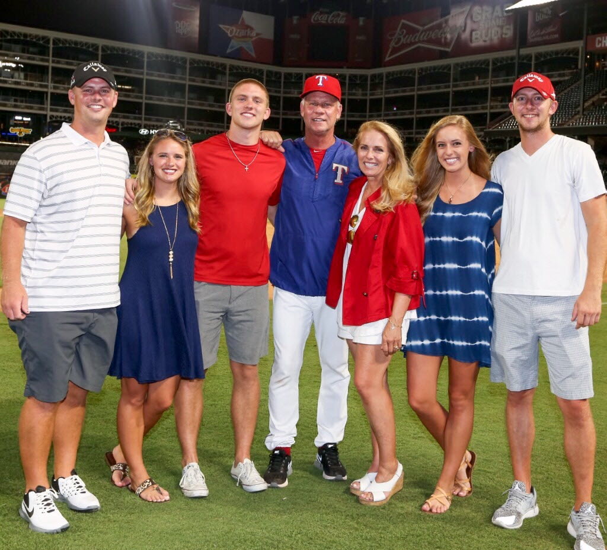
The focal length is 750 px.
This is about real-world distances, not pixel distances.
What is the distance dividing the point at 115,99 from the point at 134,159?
167 feet

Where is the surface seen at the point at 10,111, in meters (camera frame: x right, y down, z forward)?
(-23.29, -12.95, 59.25)

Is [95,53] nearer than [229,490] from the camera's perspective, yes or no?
No

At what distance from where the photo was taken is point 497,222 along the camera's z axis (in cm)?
414

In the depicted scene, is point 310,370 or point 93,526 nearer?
point 93,526

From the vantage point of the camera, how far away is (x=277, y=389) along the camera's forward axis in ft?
15.8

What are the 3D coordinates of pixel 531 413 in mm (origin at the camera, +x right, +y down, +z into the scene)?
(1271, 774, 4160)

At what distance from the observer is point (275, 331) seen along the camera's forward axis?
4.79 metres

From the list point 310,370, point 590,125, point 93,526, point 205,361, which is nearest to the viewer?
point 93,526

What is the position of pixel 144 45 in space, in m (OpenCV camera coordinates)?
(-13.69, -19.67, 64.12)

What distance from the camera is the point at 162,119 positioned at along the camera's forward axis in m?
64.6

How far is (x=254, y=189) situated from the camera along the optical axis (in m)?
4.55

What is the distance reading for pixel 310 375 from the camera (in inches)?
291

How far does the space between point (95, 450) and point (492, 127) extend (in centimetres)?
3625

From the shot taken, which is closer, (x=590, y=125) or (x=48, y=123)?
(x=590, y=125)

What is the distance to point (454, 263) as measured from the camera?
410 cm

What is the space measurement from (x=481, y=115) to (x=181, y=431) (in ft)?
195

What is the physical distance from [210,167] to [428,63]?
62.5 meters

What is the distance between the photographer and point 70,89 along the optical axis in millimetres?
4211

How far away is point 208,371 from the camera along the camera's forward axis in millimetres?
7414

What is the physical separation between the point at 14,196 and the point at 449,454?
2756mm

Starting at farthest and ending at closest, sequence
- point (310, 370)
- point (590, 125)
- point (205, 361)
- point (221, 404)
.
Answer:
point (590, 125)
point (310, 370)
point (221, 404)
point (205, 361)

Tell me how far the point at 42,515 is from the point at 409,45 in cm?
6635
